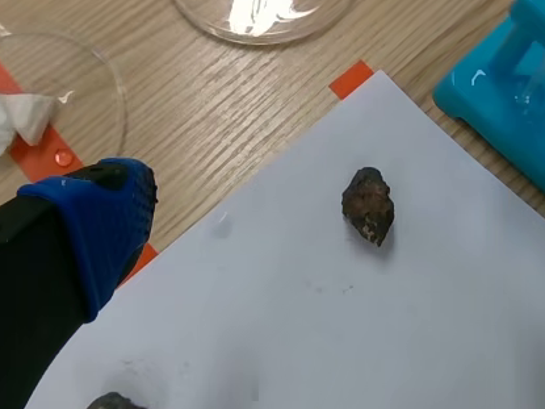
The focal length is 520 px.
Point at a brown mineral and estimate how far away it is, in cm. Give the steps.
Position in the image: (367, 203)
Endpoints: (347, 188), (393, 219)
Apparent size = √((393 - 347)² + (219 - 188)²) = 55 px
True size ≈ 1.9 cm
Depth = focal length × true size / apparent size = 520 × 1.9 / 55 = 18.0 cm
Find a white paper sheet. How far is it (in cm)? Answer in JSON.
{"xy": [293, 353], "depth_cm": 18.5}
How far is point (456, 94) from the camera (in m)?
0.203
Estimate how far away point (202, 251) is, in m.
0.197
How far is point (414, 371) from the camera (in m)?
0.183
